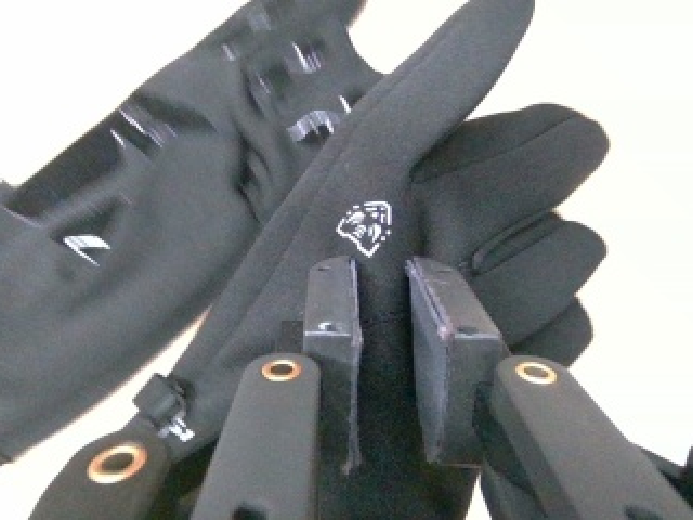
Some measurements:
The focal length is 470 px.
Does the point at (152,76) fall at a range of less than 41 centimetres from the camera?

Yes.

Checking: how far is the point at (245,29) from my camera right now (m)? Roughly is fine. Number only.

0.19

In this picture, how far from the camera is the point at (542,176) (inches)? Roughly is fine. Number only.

5

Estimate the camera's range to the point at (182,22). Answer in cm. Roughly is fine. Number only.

21

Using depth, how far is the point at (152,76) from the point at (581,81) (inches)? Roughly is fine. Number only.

7

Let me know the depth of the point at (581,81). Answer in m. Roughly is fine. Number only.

0.18

